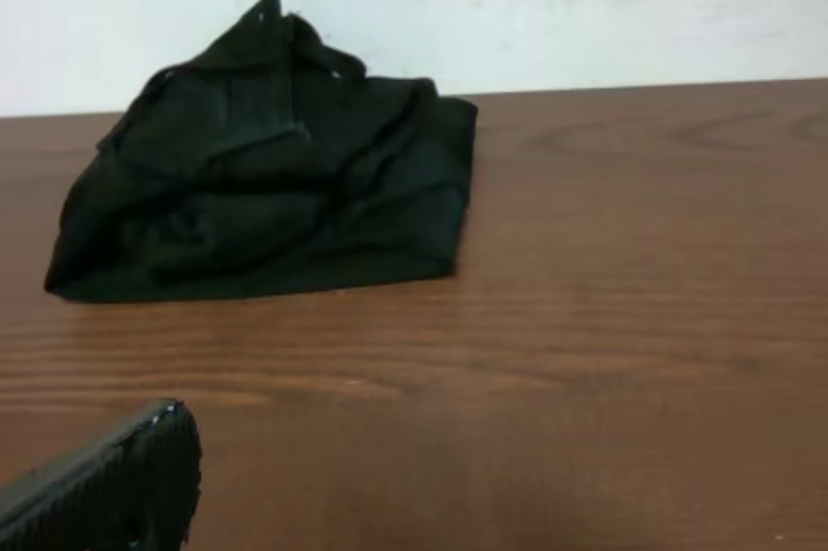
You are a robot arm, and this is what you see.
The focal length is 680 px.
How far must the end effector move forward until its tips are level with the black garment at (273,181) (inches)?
Approximately 10.6 in.

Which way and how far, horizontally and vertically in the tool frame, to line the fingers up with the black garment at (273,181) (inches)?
5.1 in left and 3.5 in down.

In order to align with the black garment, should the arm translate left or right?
Left.

